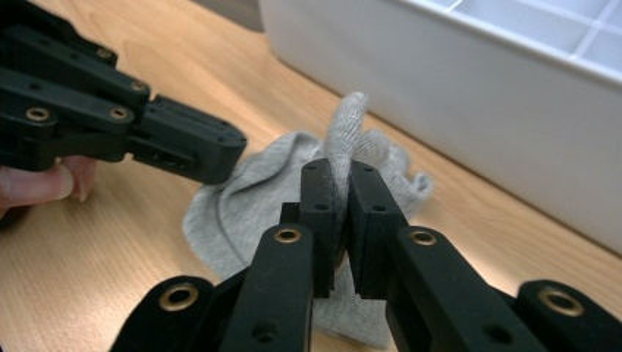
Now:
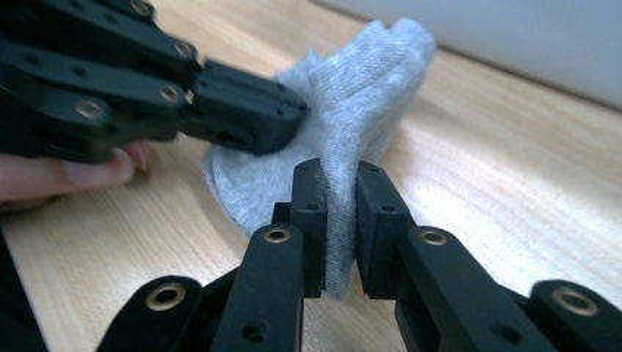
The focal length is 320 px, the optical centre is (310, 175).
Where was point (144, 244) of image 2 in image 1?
[113, 273]
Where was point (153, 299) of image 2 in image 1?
on the gripper
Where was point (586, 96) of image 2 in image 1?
[481, 175]
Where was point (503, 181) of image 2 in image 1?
hidden
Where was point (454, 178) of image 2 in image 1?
hidden
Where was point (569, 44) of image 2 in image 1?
[469, 139]
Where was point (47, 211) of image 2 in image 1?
[14, 237]
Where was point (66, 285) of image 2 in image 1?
[32, 310]
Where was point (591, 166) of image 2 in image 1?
[479, 231]
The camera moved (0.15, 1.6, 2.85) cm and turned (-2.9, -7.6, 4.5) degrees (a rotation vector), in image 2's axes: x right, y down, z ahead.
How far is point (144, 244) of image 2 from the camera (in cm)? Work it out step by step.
In image 1: (113, 273)
Lens distortion: small
With the camera's turn undone = (113, 273) rotated by (2.9, 7.6, -4.5) degrees = (176, 262)
Shift in x = 176 - 144 = 32 px
Pixels from centre = 176 - 310 = -134 px
Depth = (focal length × move right - pixels from centre × move ahead) / shift = (320 × 0.15 - (-134) × 2.85) / 32 = (48 - (-381.9)) / 32 = 429.9 / 32 = 13.4 cm
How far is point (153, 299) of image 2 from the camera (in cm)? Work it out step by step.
In image 1: it moves with the camera, so can't triangulate
Depth by eye ≈ 5.5 cm
